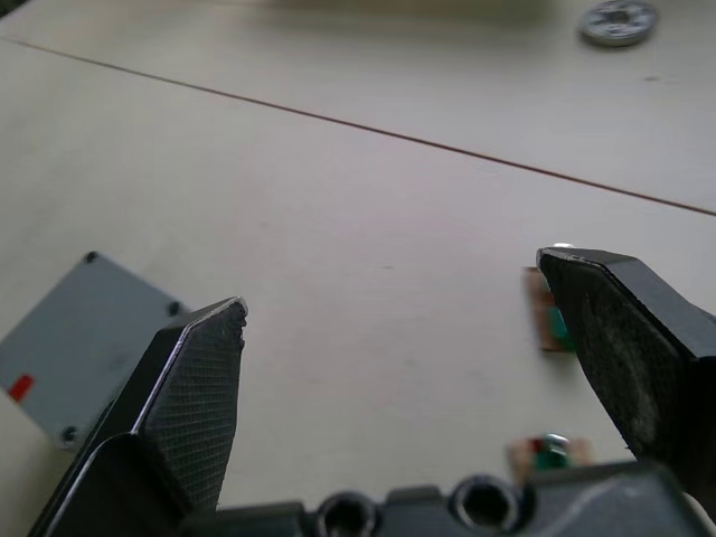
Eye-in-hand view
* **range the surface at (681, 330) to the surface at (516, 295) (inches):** 6.3
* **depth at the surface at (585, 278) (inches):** 3.2
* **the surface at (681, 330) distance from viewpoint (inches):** 2.4
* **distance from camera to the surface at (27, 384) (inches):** 7.2
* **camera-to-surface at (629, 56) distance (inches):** 11.6
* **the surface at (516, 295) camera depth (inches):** 8.5
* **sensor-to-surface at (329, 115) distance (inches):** 12.3
